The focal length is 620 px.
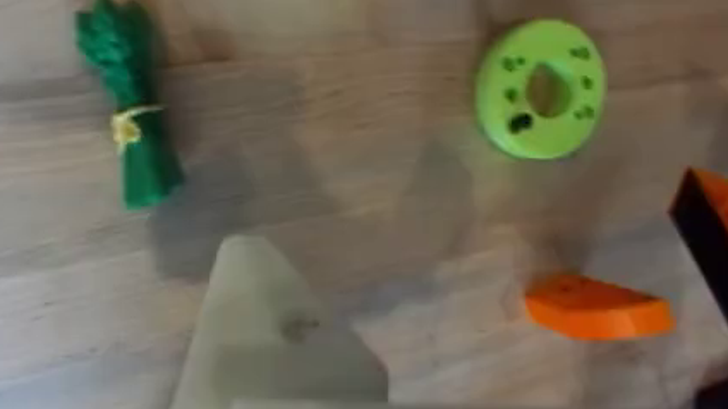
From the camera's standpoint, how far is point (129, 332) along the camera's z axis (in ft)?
1.10

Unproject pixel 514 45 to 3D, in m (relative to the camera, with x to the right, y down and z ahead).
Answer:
(0.096, -0.101, 0.394)

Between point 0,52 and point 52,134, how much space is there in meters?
0.05

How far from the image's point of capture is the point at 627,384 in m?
0.45

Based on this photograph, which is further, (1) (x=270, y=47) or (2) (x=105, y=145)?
(1) (x=270, y=47)

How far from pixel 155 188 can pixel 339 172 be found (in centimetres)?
10.8

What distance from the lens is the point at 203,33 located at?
346mm

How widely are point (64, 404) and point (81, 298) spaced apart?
0.176ft

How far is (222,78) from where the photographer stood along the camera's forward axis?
0.35 m

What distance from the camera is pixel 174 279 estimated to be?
34.2 centimetres

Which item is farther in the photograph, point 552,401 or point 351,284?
point 552,401

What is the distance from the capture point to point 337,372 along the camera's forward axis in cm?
13.2

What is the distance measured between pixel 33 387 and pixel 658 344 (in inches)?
16.19

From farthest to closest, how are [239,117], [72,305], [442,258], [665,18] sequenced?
1. [665,18]
2. [442,258]
3. [239,117]
4. [72,305]

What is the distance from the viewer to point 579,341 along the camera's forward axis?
17.24 inches

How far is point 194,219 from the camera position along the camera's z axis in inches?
13.59

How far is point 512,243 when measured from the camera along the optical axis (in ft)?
1.37

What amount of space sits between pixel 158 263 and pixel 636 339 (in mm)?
337

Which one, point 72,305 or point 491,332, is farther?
point 491,332

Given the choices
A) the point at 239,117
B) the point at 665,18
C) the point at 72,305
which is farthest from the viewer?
the point at 665,18

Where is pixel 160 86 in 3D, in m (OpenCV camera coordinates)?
(-0.109, -0.063, 0.338)

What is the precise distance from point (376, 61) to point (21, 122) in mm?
196

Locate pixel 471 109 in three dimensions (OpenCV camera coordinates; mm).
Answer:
(70, -62, 404)
